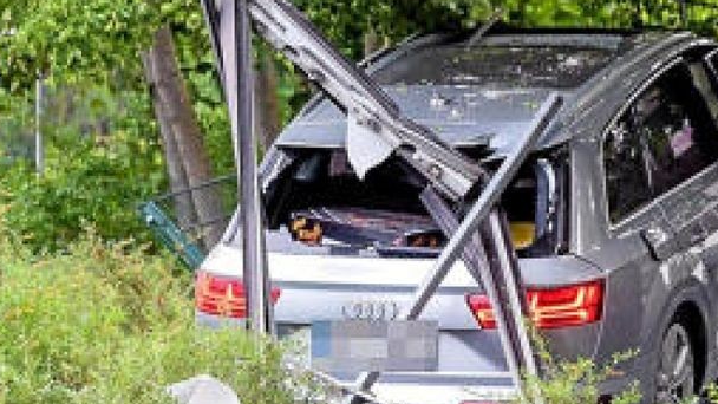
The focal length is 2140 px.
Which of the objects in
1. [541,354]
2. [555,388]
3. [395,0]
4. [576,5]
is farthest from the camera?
[576,5]

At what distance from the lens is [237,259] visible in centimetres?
927

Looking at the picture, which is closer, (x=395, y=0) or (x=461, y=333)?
(x=461, y=333)

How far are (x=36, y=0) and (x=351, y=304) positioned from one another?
5.79 meters

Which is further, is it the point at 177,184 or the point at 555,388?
the point at 177,184

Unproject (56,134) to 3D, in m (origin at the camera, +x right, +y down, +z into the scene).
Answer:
(-2.79, -0.63, 19.97)

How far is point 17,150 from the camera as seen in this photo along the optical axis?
25.6 meters

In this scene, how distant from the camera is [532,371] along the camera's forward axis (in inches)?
302

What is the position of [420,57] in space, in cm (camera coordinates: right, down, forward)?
(30, -70, 1030)

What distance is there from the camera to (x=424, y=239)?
884cm

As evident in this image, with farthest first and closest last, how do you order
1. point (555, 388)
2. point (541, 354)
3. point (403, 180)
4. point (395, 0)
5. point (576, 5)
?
point (576, 5) > point (395, 0) > point (403, 180) > point (541, 354) > point (555, 388)

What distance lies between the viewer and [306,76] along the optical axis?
322 inches

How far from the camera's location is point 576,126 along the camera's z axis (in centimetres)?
892

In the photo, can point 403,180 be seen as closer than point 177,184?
Yes

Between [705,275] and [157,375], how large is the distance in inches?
124

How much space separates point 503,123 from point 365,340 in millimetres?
1134

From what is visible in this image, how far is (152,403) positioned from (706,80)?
4336mm

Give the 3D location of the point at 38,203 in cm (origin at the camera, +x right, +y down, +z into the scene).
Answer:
(-252, 1, 1704)

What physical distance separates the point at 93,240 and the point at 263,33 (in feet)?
7.69

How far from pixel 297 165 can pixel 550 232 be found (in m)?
1.32

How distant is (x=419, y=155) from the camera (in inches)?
310

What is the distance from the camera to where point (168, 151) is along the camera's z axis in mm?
17312

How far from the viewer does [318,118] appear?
31.1 ft
